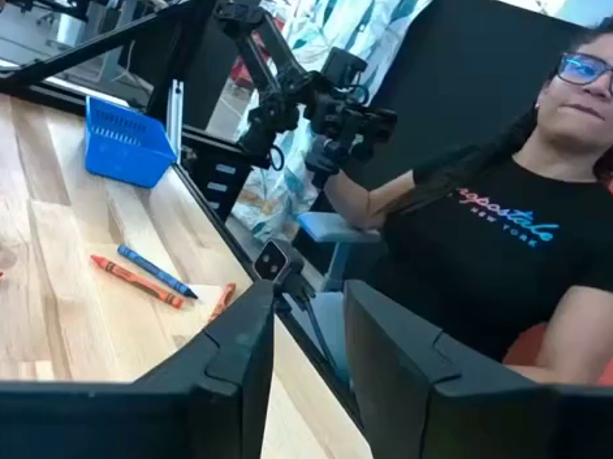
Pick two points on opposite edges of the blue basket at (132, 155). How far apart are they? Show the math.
Actual size: about 11.1 cm
Edges: (86, 133), (176, 158)
Size in the image = sqrt((176 - 86)^2 + (158 - 133)^2) = 93 px
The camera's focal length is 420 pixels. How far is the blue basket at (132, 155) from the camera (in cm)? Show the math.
Distance = focal length * actual size / size in the image = 420 * 11.1 / 93 = 50.1 cm
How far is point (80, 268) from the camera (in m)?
0.371
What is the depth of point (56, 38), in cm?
332.3
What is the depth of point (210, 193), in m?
0.878
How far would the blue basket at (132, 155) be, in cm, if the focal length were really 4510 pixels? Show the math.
Distance = focal length * actual size / size in the image = 4510 * 11.1 / 93 = 538.3 cm
